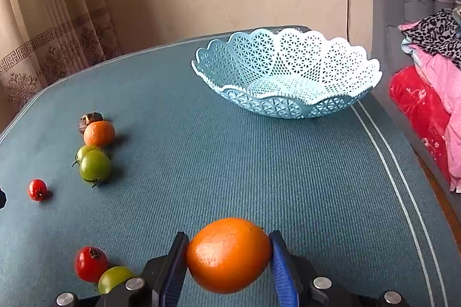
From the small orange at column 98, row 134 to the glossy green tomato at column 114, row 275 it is 17.6 centimetres.
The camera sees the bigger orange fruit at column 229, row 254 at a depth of 9.9 centimetres.
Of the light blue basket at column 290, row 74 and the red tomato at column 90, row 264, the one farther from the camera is the light blue basket.
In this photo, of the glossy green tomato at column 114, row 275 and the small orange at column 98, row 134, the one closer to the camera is the glossy green tomato.
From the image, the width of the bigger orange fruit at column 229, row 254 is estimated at 3.8 centimetres.
